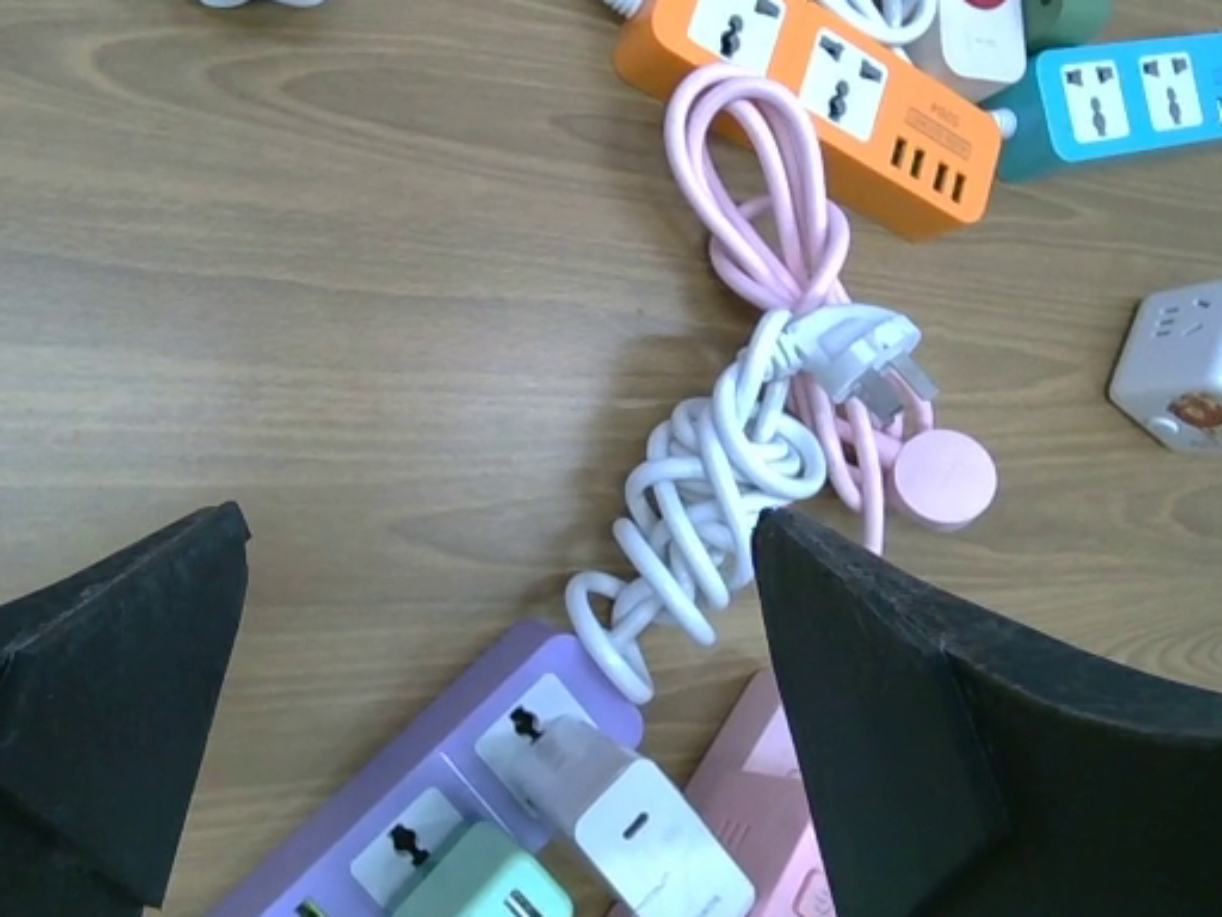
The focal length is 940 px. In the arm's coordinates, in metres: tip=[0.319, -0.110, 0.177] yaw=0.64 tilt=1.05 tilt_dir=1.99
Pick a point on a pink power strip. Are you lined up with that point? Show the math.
Pink power strip: at (745, 791)
Where the gripper would land if it went straight down: (340, 528)
Error right in the picture ≈ 0.126 m
Error up in the picture ≈ -0.087 m
Picture right, in the arm's axes = (cos(yaw), sin(yaw)) = (cos(0.64), sin(0.64)) = (0.802, 0.597)
Picture up, in the arm's axes = (-sin(yaw), cos(yaw)) = (-0.597, 0.802)
Move = error right × picture right + error up × picture up = 0.126 × (0.802, 0.597) + (-0.087) × (-0.597, 0.802) = (0.153, 0.005) m
Goal = tip + move = (0.319, -0.110) + (0.153, 0.005) = (0.472, -0.105) m
Distance to move = √(0.153² + 0.005²) = 0.153 m
Lined up (within 0.02 m)? 0.153 ≥ 0.02, so no
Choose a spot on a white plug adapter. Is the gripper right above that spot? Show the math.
White plug adapter: at (1206, 361)
Where the gripper would land if it went straight down: (340, 528)
Error right in the picture ≈ 0.352 m
Error up in the picture ≈ 0.066 m
Picture right, in the arm's axes = (cos(yaw), sin(yaw)) = (cos(0.64), sin(0.64)) = (0.802, 0.597)
Picture up, in the arm's axes = (-sin(yaw), cos(yaw)) = (-0.597, 0.802)
Move = error right × picture right + error up × picture up = 0.352 × (0.802, 0.597) + 0.066 × (-0.597, 0.802) = (0.243, 0.263) m
Goal = tip + move = (0.319, -0.110) + (0.243, 0.263) = (0.562, 0.153) m
Distance to move = √(0.243² + 0.263²) = 0.358 m
Lined up (within 0.02 m)? 0.358 ≥ 0.02, so no
